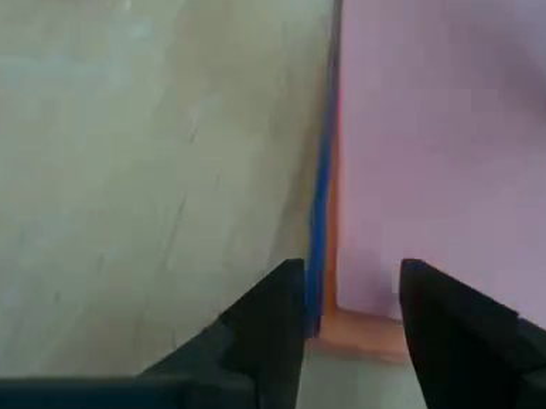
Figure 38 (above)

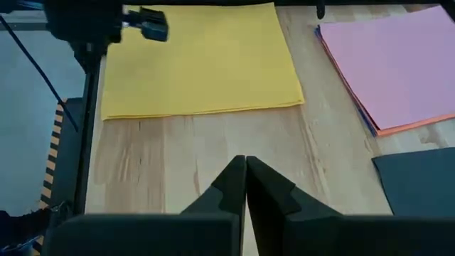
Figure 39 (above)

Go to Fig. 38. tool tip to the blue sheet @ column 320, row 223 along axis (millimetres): 17
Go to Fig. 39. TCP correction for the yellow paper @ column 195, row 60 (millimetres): left: 65, up: 26
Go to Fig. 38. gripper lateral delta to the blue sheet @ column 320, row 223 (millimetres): left: 8
